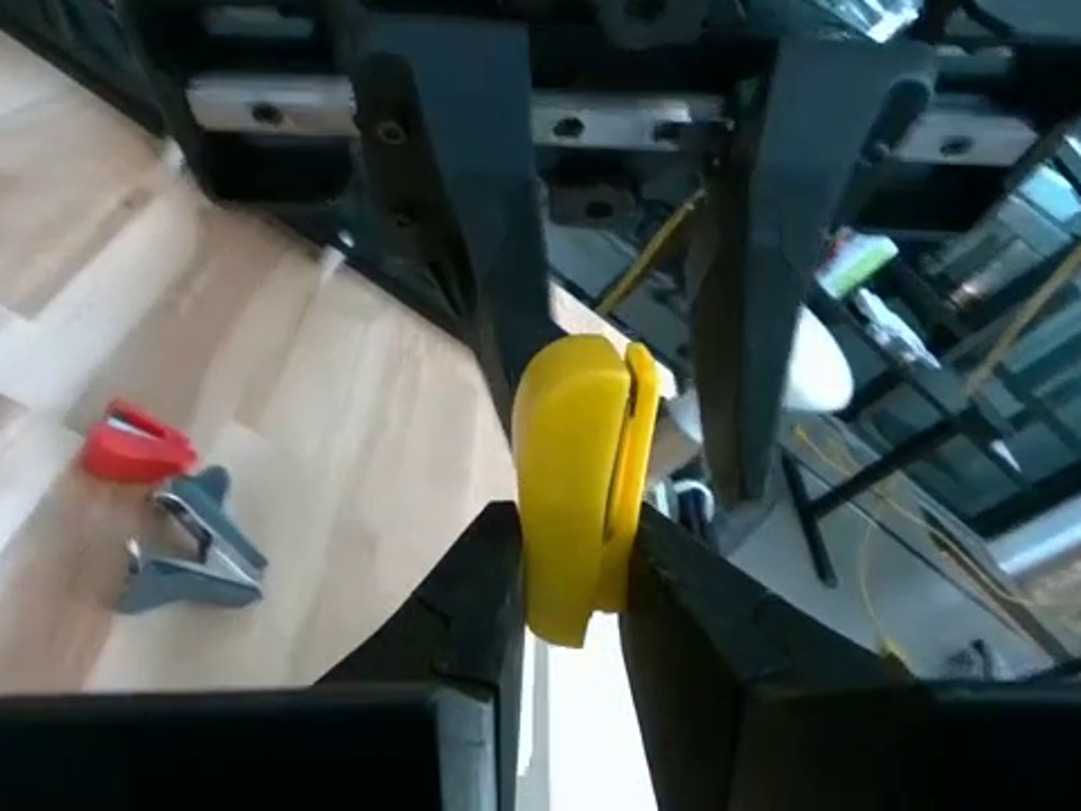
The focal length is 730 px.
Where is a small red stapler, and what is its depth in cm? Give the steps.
Location: (133, 442)
Endpoints: (125, 482), (156, 419)
Size in pixels = √((156 − 125)² + (482 − 419)²) = 70 px
Physical size ≈ 2.7 cm
Depth = focal length × physical size / size in pixels = 730 × 2.7 / 70 = 28.2 cm
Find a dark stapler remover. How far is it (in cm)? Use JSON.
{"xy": [203, 546], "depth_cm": 27.2}
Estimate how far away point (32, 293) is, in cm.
30.7
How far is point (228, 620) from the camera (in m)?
0.28
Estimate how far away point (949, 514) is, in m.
4.21
